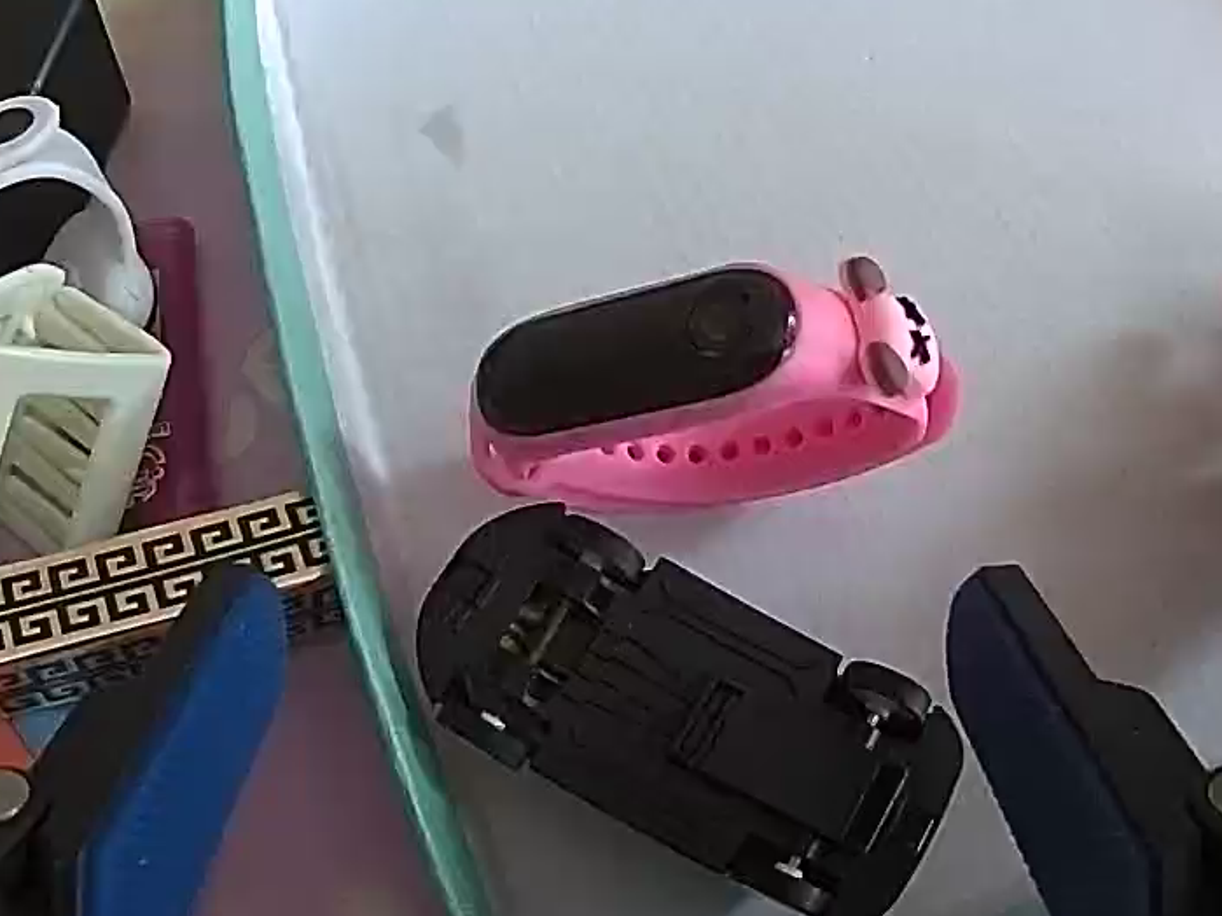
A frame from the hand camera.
In the frame, the black toy car relative to the gold-patterned bar is on the right.
For the gold-patterned bar versus the black toy car in the camera frame, the vertical direction is up.
Horizontal move in the image needed to bring the pink watch toy to the gold-patterned bar: left.
